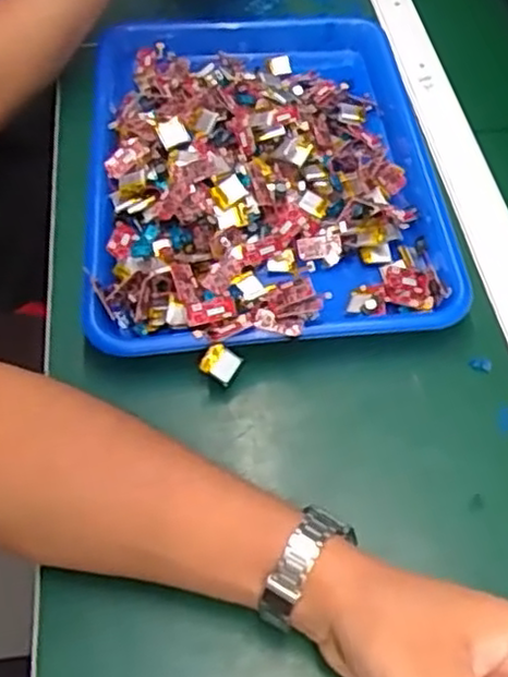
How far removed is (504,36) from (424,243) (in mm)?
1478

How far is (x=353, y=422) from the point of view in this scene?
17.82 inches

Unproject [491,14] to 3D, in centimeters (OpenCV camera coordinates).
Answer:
(56.7, -77.4, 167.9)

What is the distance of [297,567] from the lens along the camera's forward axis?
1.164ft

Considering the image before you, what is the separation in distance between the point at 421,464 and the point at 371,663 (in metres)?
0.141

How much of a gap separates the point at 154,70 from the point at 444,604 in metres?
0.473

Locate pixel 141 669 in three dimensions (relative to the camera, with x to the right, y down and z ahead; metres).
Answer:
(-0.054, 0.160, 0.390)

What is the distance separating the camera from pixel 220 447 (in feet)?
1.498

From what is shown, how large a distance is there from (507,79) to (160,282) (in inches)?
65.94

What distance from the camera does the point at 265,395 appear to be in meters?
0.467

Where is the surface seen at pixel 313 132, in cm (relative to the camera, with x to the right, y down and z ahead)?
(4.5, -15.7, 55.3)

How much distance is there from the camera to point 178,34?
0.629 meters

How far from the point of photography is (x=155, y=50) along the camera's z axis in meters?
0.628

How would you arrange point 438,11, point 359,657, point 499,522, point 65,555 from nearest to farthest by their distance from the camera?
point 359,657, point 65,555, point 499,522, point 438,11

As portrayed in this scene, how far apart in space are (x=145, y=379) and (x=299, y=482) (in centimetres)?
11.6

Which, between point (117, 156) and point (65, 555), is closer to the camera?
point (65, 555)

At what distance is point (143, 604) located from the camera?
401 millimetres

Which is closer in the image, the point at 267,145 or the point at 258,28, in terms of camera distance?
the point at 267,145

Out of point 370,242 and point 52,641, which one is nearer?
point 52,641

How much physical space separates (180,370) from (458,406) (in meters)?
0.174

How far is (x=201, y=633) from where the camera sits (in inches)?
15.60

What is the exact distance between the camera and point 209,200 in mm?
500

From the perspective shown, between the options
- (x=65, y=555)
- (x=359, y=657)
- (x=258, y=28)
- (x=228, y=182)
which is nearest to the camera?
(x=359, y=657)
